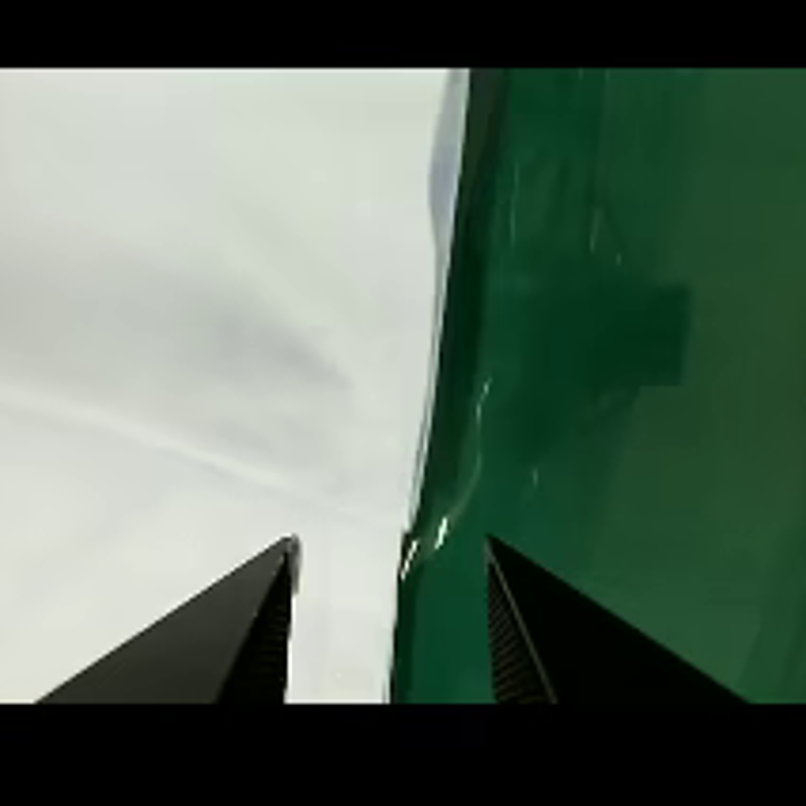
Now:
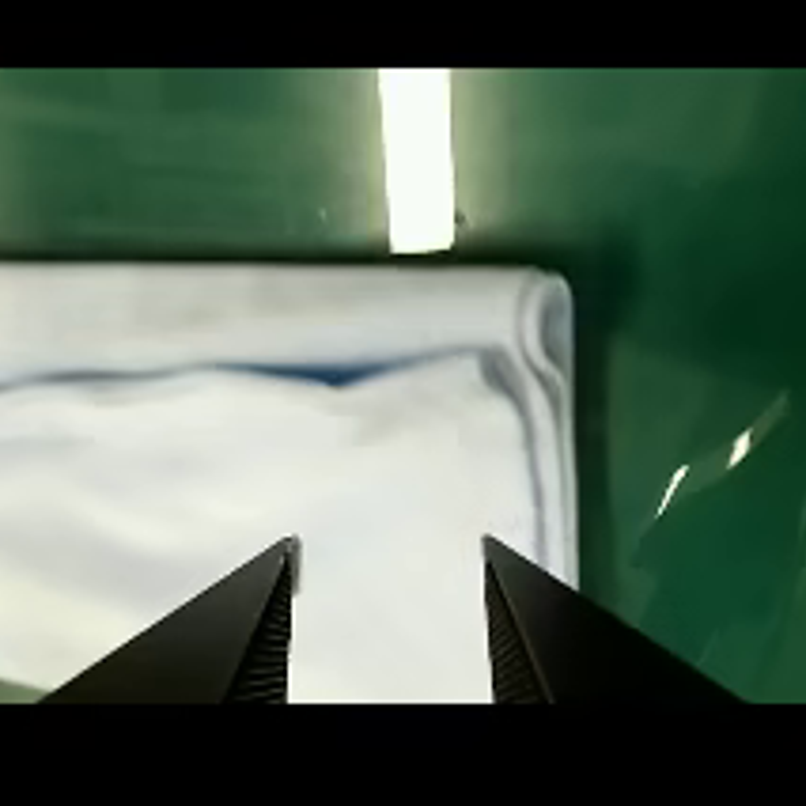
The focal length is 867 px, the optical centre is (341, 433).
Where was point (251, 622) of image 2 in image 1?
on the gripper
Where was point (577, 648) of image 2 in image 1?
on the gripper
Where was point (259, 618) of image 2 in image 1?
on the gripper
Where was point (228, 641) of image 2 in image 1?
on the gripper
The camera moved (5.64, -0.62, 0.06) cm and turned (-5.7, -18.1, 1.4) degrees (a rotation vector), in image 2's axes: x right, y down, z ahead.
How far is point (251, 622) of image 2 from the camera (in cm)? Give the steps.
Match in image 1: it moves with the camera, so can't triangulate
Estimated depth ≈ 12.9 cm
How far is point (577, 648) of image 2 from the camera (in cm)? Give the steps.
Match in image 1: it moves with the camera, so can't triangulate
Estimated depth ≈ 12.0 cm
